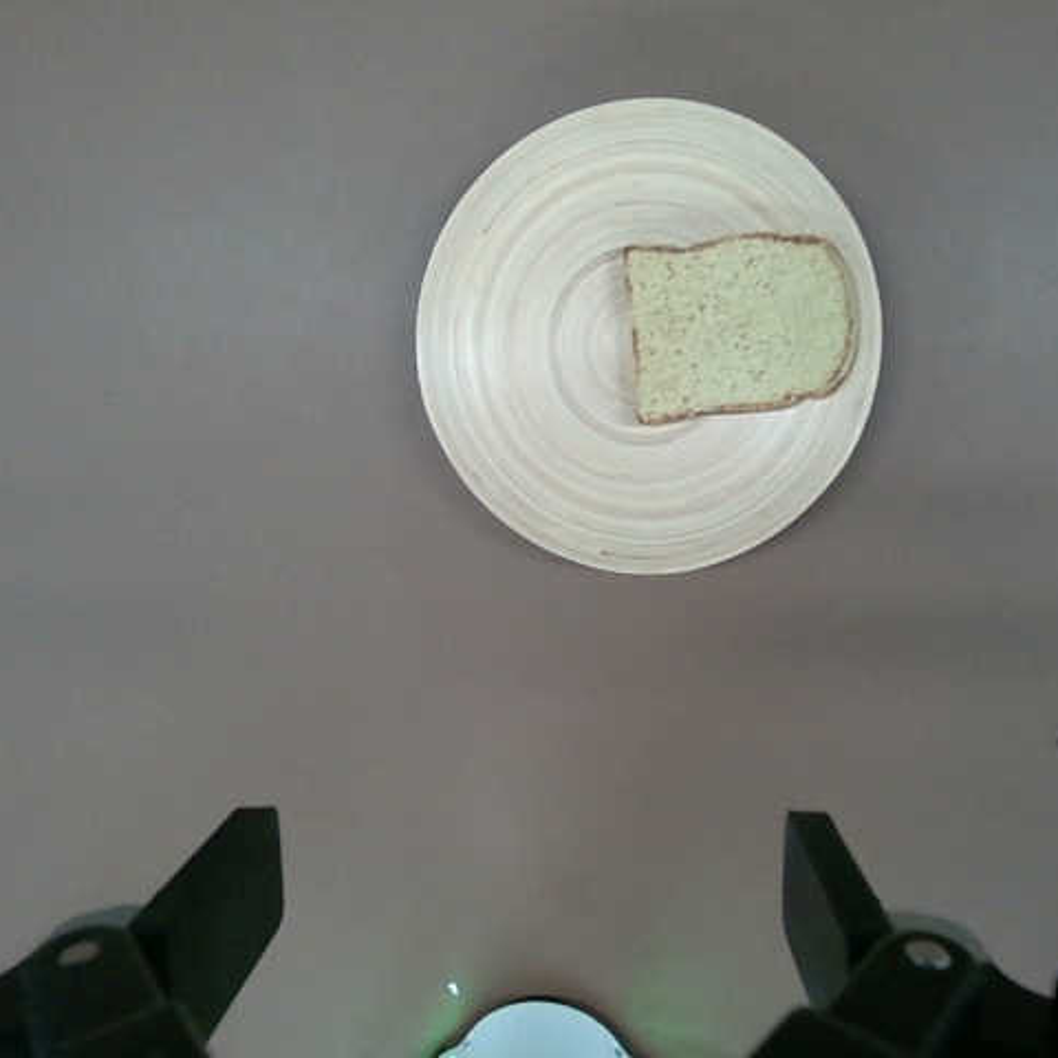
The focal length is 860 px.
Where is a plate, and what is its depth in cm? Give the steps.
Pixel: (523, 318)
Edges: (649, 100), (649, 571)
Span in pixels = 571 - 100 = 471 px
Real span ~ 30.2 cm
Depth = focal length * real span / span in pixels = 860 * 30.2 / 471 = 55.1 cm
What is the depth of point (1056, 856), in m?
0.643
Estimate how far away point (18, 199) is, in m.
0.601
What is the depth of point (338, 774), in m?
0.672
